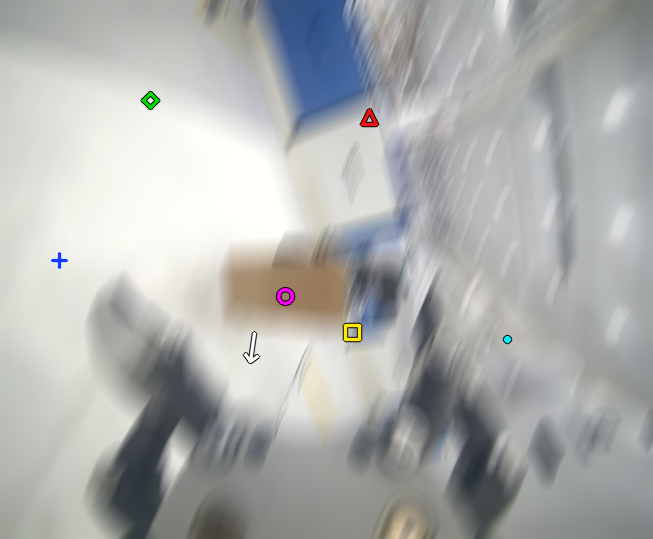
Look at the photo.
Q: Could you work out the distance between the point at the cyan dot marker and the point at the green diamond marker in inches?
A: 280 in.
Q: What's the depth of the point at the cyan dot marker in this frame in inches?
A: 212 in.
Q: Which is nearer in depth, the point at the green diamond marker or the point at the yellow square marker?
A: The point at the green diamond marker.
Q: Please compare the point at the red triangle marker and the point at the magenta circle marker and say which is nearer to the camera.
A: The point at the magenta circle marker.
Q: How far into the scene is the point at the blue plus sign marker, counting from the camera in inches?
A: 8 in.
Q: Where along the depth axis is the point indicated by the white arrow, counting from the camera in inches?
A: 17 in.
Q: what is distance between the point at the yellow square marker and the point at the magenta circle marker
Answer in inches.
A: 135 in.
